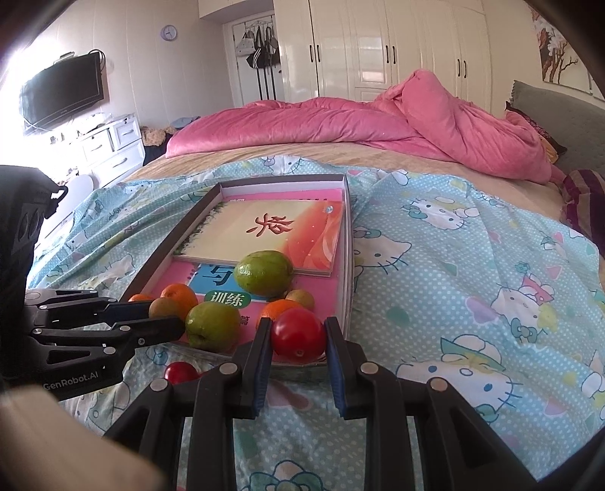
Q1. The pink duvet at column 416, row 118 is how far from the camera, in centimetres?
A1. roughly 48.9 cm

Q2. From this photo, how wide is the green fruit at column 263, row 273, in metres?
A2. roughly 0.054 m

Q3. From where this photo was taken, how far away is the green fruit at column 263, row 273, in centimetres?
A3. roughly 19.5 cm

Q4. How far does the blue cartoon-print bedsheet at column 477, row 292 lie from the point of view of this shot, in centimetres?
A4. roughly 18.1 cm

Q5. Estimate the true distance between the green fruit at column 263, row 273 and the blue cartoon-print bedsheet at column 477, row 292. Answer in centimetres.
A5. roughly 20.9 cm

